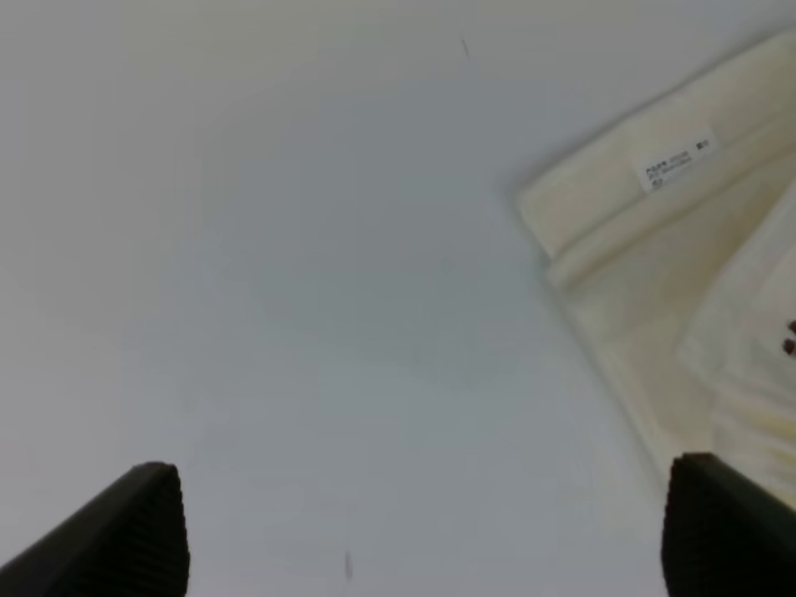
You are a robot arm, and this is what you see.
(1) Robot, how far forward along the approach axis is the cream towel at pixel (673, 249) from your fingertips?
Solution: 0.142 meters
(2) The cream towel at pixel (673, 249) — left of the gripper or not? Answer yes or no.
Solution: No
